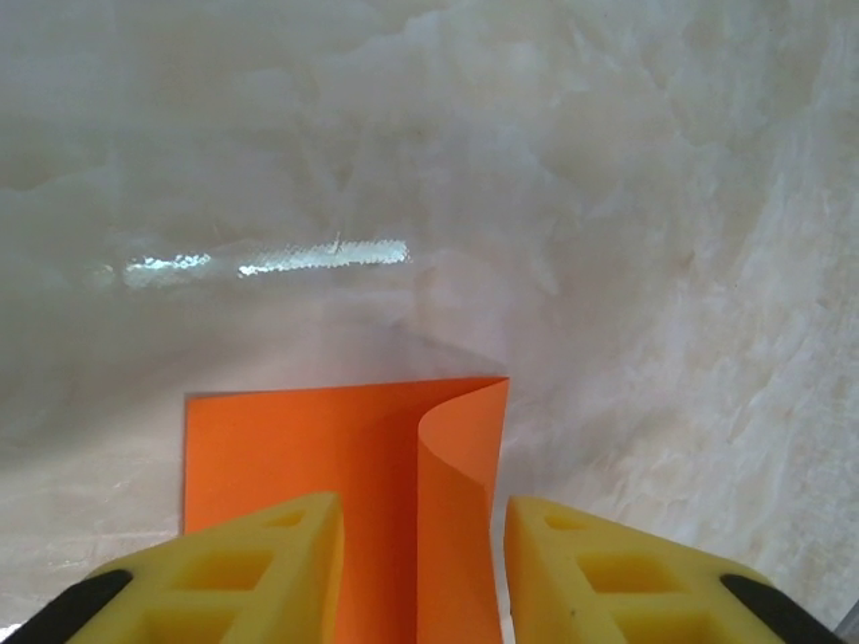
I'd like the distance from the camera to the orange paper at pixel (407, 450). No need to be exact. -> 0.15 metres.
